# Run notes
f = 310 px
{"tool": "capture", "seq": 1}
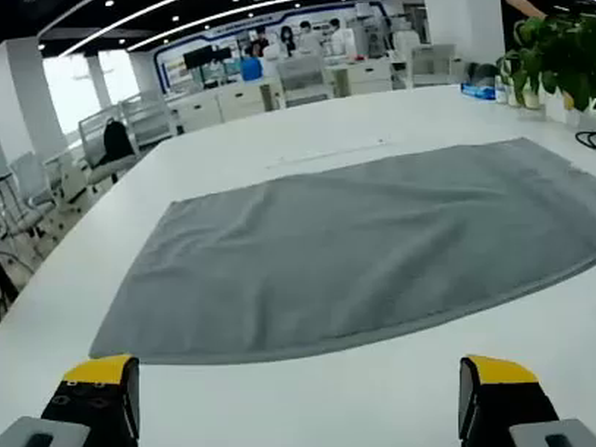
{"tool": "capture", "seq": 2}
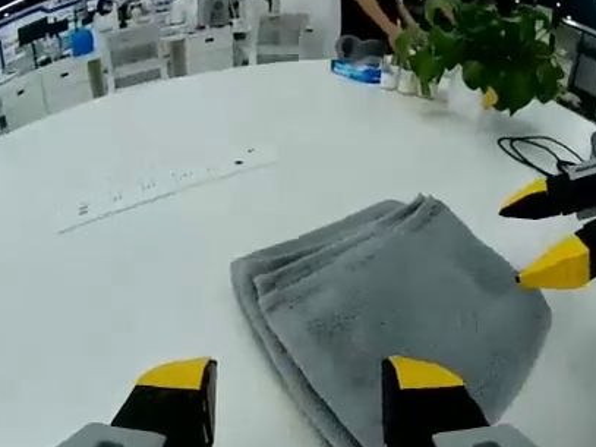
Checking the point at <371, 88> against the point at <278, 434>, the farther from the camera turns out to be the point at <371, 88>.
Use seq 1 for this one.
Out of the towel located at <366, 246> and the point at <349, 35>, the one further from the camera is the point at <349, 35>.
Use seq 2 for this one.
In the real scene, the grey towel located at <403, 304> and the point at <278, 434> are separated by 11 cm, point to point.
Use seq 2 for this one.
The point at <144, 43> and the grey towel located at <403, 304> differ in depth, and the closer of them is the grey towel located at <403, 304>.
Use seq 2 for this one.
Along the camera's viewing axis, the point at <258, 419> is 15 cm out.
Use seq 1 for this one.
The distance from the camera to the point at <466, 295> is 23 cm.
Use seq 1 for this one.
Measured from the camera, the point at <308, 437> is 17 cm away.
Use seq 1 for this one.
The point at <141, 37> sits 506 cm from the camera.
